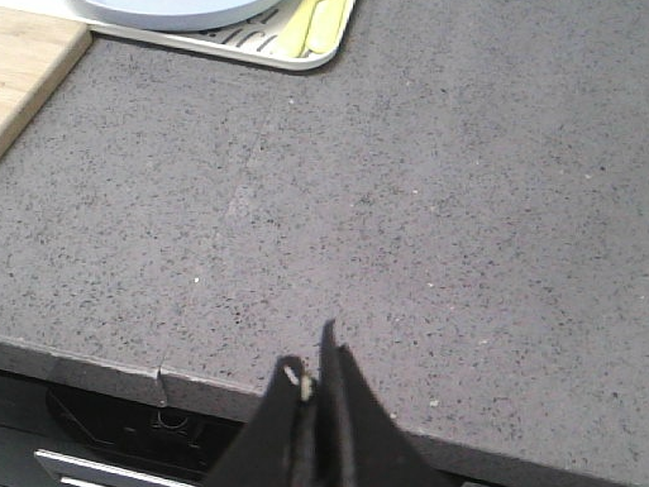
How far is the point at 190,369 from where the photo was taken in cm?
31.9

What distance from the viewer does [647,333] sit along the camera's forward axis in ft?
1.152

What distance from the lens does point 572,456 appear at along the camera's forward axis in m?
0.306

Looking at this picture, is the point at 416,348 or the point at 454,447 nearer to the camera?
the point at 454,447

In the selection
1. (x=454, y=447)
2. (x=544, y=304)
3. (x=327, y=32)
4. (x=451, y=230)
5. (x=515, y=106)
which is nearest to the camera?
(x=454, y=447)

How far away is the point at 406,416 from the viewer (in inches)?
12.27

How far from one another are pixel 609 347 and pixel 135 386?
25.3cm

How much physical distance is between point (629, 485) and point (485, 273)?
0.416 feet

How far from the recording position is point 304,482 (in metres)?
0.082

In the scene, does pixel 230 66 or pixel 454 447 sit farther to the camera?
pixel 230 66

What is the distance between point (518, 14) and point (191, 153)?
319 millimetres

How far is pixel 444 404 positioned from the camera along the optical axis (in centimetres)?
31.7

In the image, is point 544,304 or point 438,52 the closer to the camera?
point 544,304

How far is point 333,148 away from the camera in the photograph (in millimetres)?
426

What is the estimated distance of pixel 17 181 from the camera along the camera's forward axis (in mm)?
394

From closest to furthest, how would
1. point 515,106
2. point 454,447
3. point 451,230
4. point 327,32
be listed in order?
1. point 454,447
2. point 451,230
3. point 515,106
4. point 327,32

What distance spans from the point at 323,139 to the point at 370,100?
5.7cm

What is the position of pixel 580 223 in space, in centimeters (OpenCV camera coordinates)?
(16.0, -1.3, 39.9)

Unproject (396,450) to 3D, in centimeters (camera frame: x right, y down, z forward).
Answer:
(0.9, 2.6, 8.1)

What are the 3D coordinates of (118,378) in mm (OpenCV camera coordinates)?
(-107, 70, 324)

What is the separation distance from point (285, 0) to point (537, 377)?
36.9 cm

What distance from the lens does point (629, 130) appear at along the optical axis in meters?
0.457

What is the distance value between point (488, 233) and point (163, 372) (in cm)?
21.0
